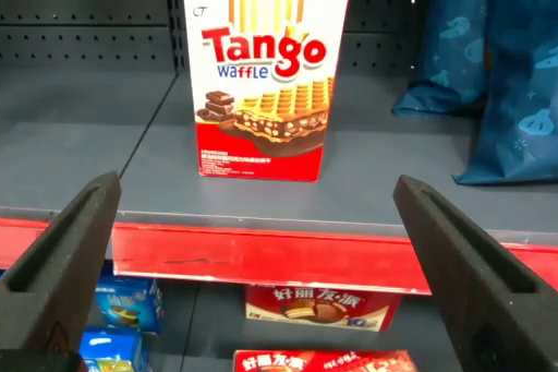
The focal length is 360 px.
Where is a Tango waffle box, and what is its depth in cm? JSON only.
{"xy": [264, 43], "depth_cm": 24.7}
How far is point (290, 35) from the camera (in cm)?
24.4
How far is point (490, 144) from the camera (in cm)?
28.6
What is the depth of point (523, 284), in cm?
7.9
